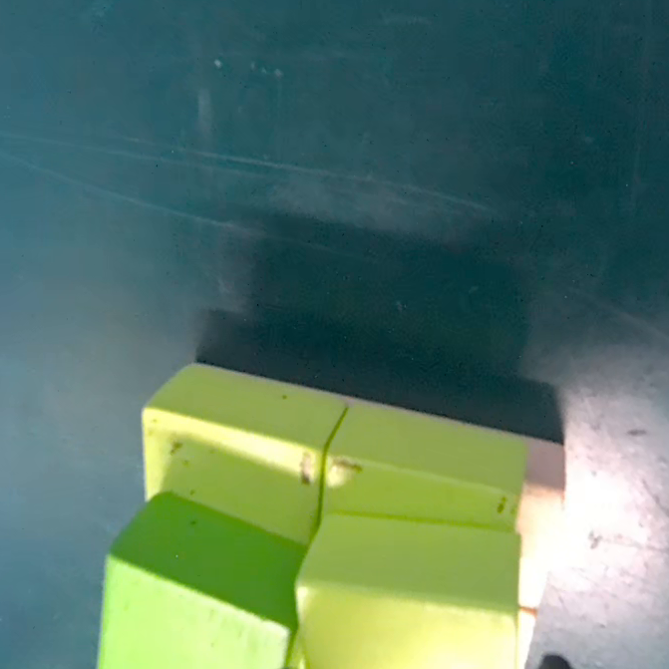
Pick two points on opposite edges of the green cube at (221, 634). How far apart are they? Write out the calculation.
True size ~ 2.9 cm
Edge pixels: (105, 588), (287, 660)
Apparent size = sqrt((287 - 105)**2 + (660 - 588)**2) = 196 px
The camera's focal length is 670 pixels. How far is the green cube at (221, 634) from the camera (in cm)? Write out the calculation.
Distance from the camera = focal length * true size / apparent size = 670 * 2.9 / 196 = 9.9 cm
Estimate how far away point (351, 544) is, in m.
0.097
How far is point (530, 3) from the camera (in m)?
0.100
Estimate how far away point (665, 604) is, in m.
0.131
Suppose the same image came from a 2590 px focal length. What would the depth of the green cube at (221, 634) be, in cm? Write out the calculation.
Distance from the camera = focal length * true size / apparent size = 2590 * 2.9 / 196 = 38.3 cm
